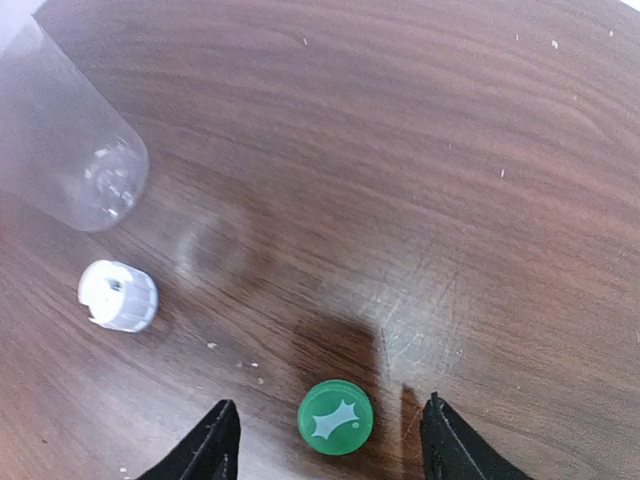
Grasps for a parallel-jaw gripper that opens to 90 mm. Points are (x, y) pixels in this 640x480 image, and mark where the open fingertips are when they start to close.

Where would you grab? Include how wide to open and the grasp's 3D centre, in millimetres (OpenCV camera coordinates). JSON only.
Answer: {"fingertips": [[95, 346], [165, 245]], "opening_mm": 68, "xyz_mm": [-99, 30, 149]}

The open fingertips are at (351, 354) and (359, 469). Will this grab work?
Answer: Yes

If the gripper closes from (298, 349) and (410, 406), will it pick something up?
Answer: No

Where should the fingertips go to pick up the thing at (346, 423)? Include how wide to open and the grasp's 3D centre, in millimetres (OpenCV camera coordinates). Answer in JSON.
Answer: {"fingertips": [[280, 388], [395, 438]], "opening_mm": 51, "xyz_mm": [5, 71, 124]}

